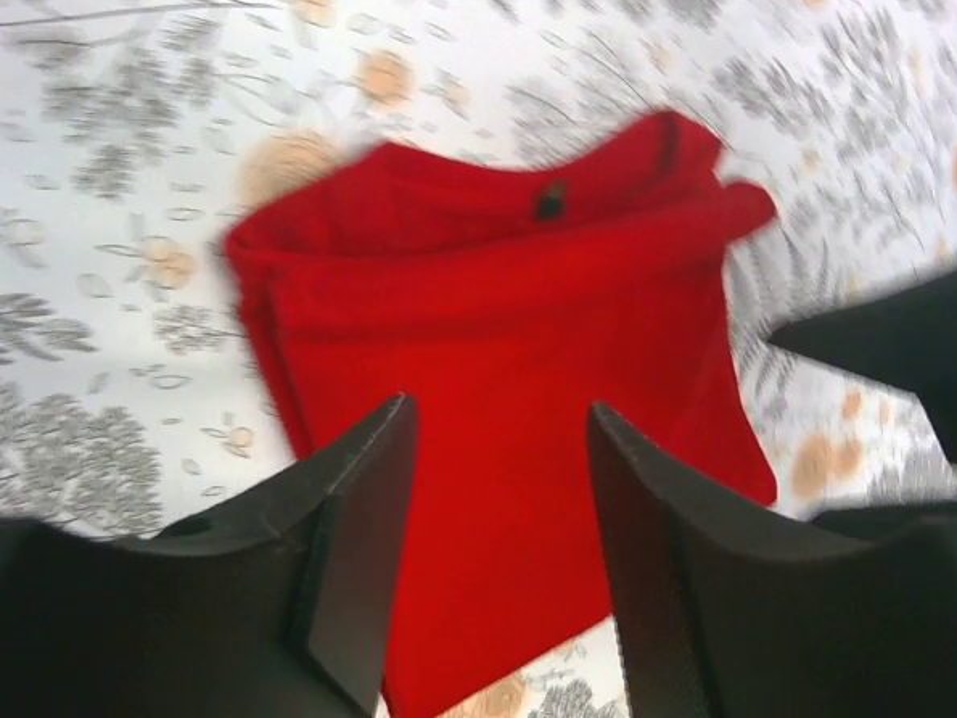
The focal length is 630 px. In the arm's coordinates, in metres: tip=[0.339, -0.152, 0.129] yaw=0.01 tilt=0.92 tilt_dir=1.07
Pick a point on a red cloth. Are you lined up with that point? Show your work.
Red cloth: pixel (412, 274)
Going straight down, the gripper lands at: (361, 364)
Error right in the image ≈ 0.014 m
Error up in the image ≈ 0.032 m
Image right, in the arm's axes = (cos(yaw), sin(yaw)) = (cos(0.01), sin(0.01)) = (1.000, 0.010)
Image up, in the arm's axes = (-sin(yaw), cos(yaw)) = (-0.010, 1.000)
Move = error right * image right + error up * image up = 0.014 * (1.000, 0.010) + 0.032 * (-0.010, 1.000) = (0.014, 0.032) m
Target = tip + move = (0.339, -0.152) + (0.014, 0.032) = (0.353, -0.120) m
Distance to move = sqrt(0.014^2 + 0.032^2) = 0.035 m
Lined up (within 0.02 m)? 0.035 >= 0.02, so no
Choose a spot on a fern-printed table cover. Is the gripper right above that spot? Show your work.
Fern-printed table cover: pixel (184, 82)
Going straight down, the gripper lands at: (361, 364)
Error right in the image ≈ -0.052 m
Error up in the image ≈ 0.096 m
Image right, in the arm's axes = (cos(yaw), sin(yaw)) = (cos(0.01), sin(0.01)) = (1.000, 0.010)
Image up, in the arm's axes = (-sin(yaw), cos(yaw)) = (-0.010, 1.000)
Move = error right * image right + error up * image up = -0.052 * (1.000, 0.010) + 0.096 * (-0.010, 1.000) = (-0.053, 0.095) m
Target = tip + move = (0.339, -0.152) + (-0.053, 0.095) = (0.286, -0.057) m
Distance to move = sqrt((-0.053)^2 + 0.095^2) = 0.109 m
Lined up (within 0.02 m)? 0.109 >= 0.02, so no
